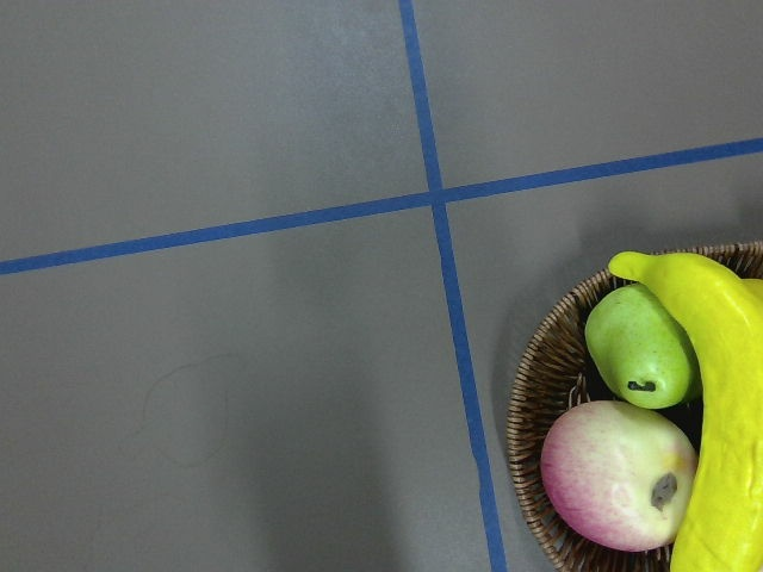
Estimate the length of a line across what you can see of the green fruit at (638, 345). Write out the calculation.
Real span: about 7.1 cm
Edge pixels: (612, 292), (668, 405)
Span in the image = sqrt((668 - 612)^2 + (405 - 292)^2) = 126 px
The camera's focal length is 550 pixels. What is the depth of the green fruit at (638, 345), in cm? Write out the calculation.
Depth = focal length * real span / span in the image = 550 * 7.1 / 126 = 31.0 cm
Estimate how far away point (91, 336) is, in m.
0.401
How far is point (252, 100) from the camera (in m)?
0.416
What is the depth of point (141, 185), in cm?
41.3
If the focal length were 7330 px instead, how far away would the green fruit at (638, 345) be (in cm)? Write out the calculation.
Depth = focal length * real span / span in the image = 7330 * 7.1 / 126 = 413.0 cm
